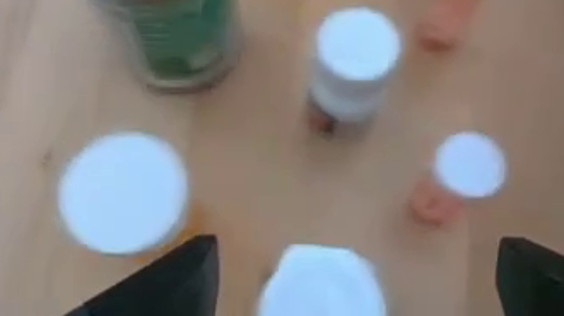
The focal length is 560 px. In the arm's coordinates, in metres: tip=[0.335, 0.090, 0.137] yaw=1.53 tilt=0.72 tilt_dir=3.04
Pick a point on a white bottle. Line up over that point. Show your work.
White bottle: pixel (323, 303)
Spot straight below the gripper: (330, 301)
Offset right in the image: about -0.003 m
Offset up in the image: about 0.000 m
Image right, in the arm's axes = (cos(yaw), sin(yaw)) = (cos(1.53), sin(1.53)) = (0.041, 0.999)
Image up, in the arm's axes = (-sin(yaw), cos(yaw)) = (-0.999, 0.041)
Move = offset right * image right + offset up * image up = -0.003 * (0.041, 0.999) + 0.000 * (-0.999, 0.041) = (0.000, -0.003) m
Target = tip + move = (0.335, 0.090) + (0.000, -0.003) = (0.335, 0.087) m
Distance to move = sqrt(0.000^2 + (-0.003)^2) = 0.003 m
Already lined up (within 0.02 m)? 0.003 < 0.02, so yes
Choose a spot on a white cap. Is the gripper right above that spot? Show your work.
White cap: pixel (125, 176)
Spot straight below the gripper: (330, 301)
Offset right in the image: about -0.069 m
Offset up in the image: about 0.043 m
Image right, in the arm's axes = (cos(yaw), sin(yaw)) = (cos(1.53), sin(1.53)) = (0.041, 0.999)
Image up, in the arm's axes = (-sin(yaw), cos(yaw)) = (-0.999, 0.041)
Move = offset right * image right + offset up * image up = -0.069 * (0.041, 0.999) + 0.043 * (-0.999, 0.041) = (-0.046, -0.067) m
Target = tip + move = (0.335, 0.090) + (-0.046, -0.067) = (0.289, 0.023) m
Distance to move = sqrt((-0.046)^2 + (-0.067)^2) = 0.081 m
Lined up (within 0.02 m)? 0.081 >= 0.02, so no
